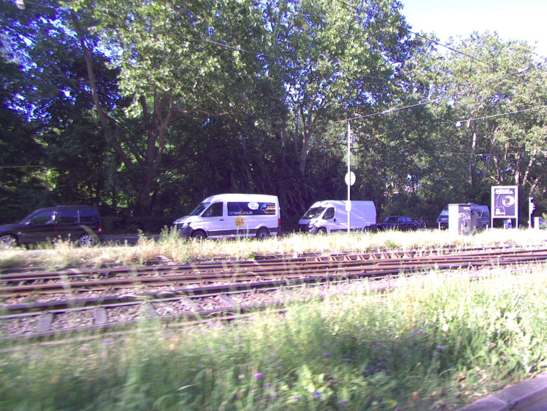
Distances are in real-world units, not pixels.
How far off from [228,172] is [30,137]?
1272cm

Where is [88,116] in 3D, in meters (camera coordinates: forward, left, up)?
(28.48, 14.34, 6.68)

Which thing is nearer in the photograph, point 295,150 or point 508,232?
point 508,232

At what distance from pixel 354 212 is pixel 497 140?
22790 millimetres

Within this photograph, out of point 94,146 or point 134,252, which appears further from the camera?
point 94,146

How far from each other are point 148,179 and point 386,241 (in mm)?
16079

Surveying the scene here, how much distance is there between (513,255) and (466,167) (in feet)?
97.9

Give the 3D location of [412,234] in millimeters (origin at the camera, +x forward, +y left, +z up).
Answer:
(16089, -6479, -1312)

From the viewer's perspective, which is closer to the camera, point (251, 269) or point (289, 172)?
point (251, 269)

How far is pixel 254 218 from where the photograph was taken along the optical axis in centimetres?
1943

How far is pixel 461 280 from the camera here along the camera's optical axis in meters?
5.61

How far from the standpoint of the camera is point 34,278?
775 centimetres

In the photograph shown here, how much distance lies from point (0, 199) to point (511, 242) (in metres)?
26.2

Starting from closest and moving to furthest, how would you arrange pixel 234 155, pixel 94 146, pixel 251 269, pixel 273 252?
pixel 251 269 → pixel 273 252 → pixel 94 146 → pixel 234 155

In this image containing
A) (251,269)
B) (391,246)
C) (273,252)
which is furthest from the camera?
(391,246)

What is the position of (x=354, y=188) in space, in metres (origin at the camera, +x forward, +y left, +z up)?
(32.12, -7.50, 1.47)

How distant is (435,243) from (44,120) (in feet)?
68.0

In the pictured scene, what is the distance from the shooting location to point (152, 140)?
24.4 m

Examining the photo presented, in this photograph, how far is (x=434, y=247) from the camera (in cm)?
1434

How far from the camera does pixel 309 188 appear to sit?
29208 mm

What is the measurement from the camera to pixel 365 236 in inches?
562

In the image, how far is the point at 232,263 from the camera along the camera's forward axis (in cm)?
952

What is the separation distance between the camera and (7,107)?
1982cm
